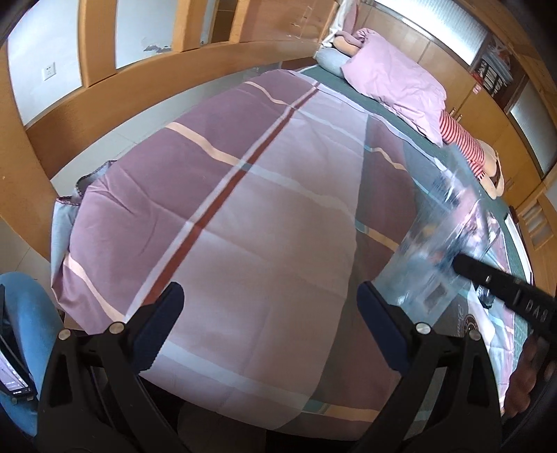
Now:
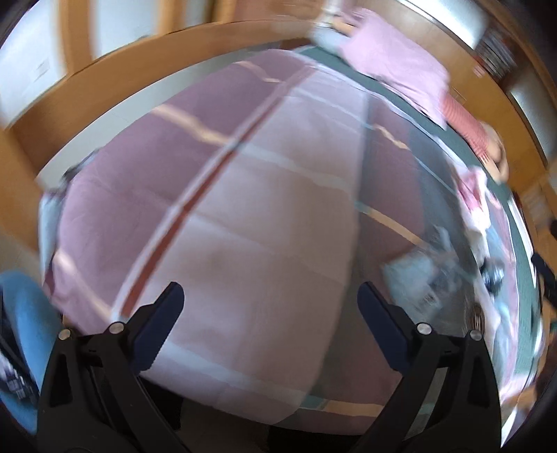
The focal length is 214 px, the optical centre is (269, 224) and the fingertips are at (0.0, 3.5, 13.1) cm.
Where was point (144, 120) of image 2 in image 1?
[158, 135]
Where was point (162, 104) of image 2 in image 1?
[175, 121]
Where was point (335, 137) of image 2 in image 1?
[335, 158]
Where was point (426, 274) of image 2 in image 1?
[419, 287]
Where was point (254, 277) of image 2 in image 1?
[260, 290]
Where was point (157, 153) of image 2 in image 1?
[170, 169]
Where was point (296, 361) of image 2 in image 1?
[299, 367]
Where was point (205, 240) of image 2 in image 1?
[215, 255]
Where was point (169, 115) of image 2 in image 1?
[181, 133]
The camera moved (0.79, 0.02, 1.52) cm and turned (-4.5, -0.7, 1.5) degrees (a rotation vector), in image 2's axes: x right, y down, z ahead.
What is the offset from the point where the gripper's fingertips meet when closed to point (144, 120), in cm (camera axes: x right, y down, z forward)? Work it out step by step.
In image 1: (158, 135)
Lens distortion: too large to triangulate
Estimated depth ~ 18.8 cm
Right of the camera ~ -13.9 cm
Down from the camera ~ -11.5 cm
From the fingertips = (right, down, depth) - fingertips = (-13.9, -11.5, 18.8) - (0.0, 3.5, 13.1) = (-13.9, -15.0, 5.7) cm
Would closing now pinch that exact spot? no
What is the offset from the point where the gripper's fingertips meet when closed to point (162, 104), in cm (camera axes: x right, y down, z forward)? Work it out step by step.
In image 1: (175, 121)
Lens distortion: too large to triangulate
Estimated depth ~ 20.6 cm
Right of the camera ~ -13.0 cm
Down from the camera ~ -14.5 cm
From the fingertips = (right, down, depth) - fingertips = (-13.0, -14.5, 20.6) - (0.0, 3.5, 13.1) = (-13.0, -18.0, 7.5) cm
Would closing now pinch that exact spot? no
